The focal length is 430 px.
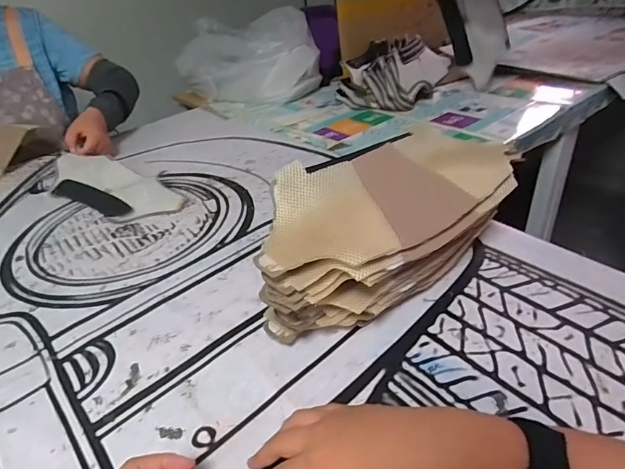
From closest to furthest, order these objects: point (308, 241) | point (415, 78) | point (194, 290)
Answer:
1. point (308, 241)
2. point (194, 290)
3. point (415, 78)

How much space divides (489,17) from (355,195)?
0.92 metres

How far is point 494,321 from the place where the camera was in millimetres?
463

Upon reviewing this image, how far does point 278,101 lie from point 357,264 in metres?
0.96

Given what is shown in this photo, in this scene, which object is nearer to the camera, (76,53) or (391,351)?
(391,351)

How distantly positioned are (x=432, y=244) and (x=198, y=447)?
0.970ft

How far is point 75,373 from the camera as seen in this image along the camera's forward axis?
460 mm

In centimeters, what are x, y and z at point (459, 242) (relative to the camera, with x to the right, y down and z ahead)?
(17.6, 0.9, 51.3)

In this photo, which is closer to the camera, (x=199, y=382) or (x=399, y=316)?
(x=199, y=382)

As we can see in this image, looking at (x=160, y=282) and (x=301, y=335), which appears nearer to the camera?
(x=301, y=335)

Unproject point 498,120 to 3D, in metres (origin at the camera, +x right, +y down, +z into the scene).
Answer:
(0.403, -0.246, 0.934)

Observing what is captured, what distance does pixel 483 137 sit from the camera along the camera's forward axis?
0.86 metres

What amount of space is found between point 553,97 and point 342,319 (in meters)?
1.03

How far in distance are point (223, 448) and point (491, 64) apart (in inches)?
45.12

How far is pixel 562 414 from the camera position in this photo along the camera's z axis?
14.49 inches

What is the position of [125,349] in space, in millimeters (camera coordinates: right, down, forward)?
(-211, 130, 481)

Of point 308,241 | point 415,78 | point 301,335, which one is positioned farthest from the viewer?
point 415,78

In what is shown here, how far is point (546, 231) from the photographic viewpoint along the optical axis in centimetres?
133.6

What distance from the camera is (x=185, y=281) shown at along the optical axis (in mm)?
568

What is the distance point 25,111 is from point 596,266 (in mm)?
1316

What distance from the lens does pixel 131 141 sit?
1110 millimetres

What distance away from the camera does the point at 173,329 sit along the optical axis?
1.614 feet

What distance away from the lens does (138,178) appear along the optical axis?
86.2 cm
